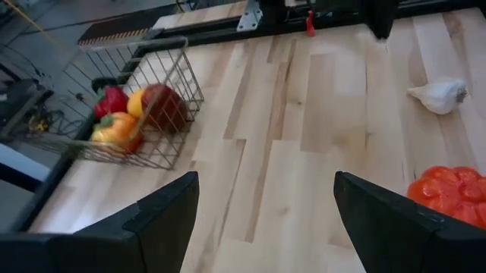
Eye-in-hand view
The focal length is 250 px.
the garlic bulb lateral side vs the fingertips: right
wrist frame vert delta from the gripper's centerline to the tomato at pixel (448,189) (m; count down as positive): 0.07
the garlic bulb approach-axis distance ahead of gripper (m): 0.23
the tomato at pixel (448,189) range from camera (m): 0.23
